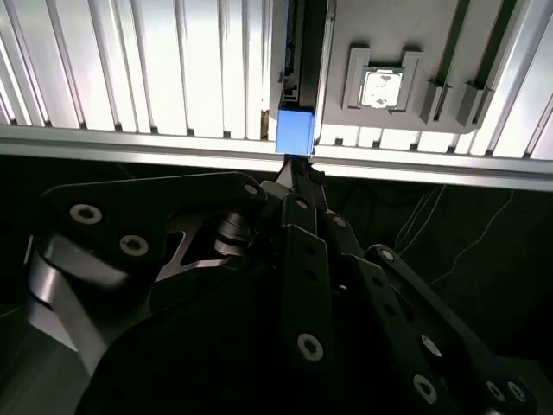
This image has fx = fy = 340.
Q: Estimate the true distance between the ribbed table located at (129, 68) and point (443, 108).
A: 30.2cm.
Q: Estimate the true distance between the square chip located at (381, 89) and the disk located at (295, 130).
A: 15.9cm.
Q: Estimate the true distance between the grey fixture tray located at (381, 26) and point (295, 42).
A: 16.3cm.
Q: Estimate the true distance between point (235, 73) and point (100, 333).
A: 30.6cm.
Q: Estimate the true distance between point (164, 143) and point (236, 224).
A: 29.5cm.
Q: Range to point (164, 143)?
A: 37.6cm.
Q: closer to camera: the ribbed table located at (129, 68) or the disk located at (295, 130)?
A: The disk.
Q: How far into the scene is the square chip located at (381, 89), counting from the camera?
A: 31.2cm.
